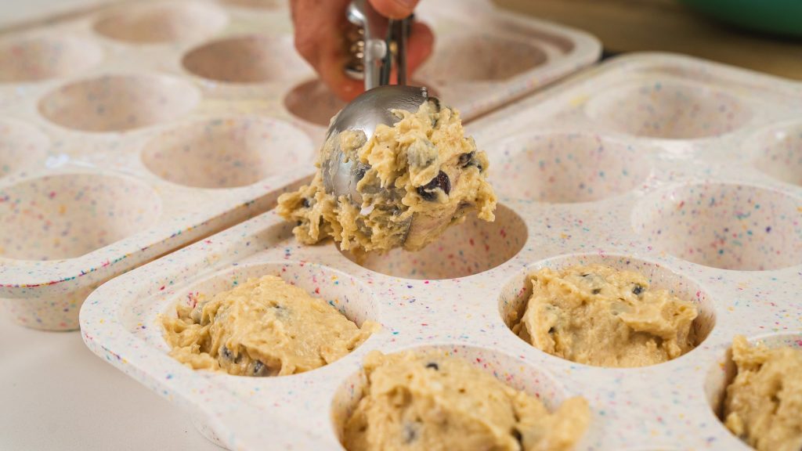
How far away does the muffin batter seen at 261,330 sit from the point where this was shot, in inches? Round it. 15
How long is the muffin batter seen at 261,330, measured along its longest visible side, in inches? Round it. 3
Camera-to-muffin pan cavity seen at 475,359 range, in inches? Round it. 15
